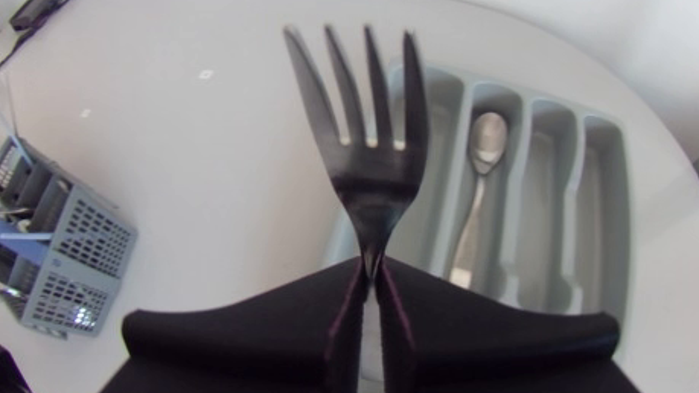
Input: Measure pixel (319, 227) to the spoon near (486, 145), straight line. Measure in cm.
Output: 19.1 cm or so.
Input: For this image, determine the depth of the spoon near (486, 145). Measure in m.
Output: About 0.339 m from the camera.
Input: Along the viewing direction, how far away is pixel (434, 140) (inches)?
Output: Depth: 14.3 in.
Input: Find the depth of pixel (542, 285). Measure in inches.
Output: It's 11.1 in away.
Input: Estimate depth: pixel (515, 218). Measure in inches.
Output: Somewhere near 11.9 in.
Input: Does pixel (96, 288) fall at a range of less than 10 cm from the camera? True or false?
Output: false
